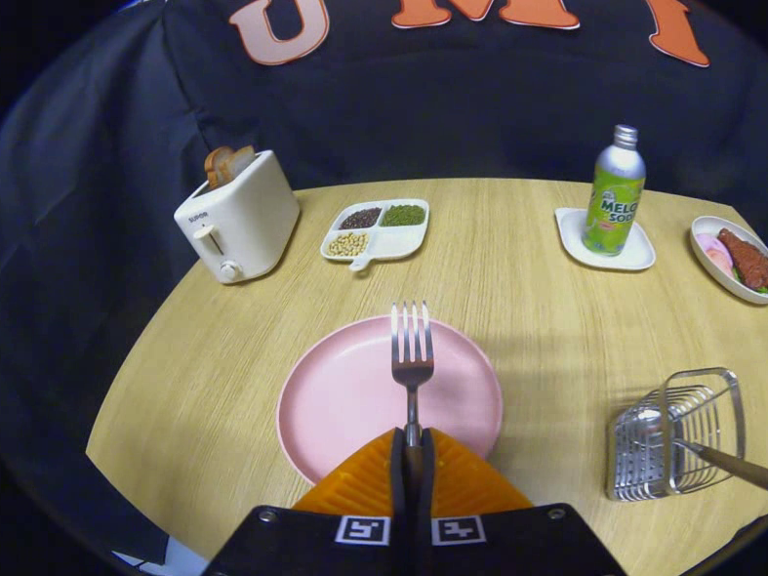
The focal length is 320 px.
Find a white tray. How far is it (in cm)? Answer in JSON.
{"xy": [378, 228], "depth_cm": 45.4}
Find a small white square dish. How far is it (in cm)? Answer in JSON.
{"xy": [636, 254], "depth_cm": 34.5}
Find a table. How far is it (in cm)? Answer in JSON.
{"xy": [524, 299], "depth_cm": 33.9}
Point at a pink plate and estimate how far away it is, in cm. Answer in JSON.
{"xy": [339, 396], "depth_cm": 27.8}
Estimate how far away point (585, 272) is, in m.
0.349
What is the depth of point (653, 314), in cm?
28.5
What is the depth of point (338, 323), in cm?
35.5
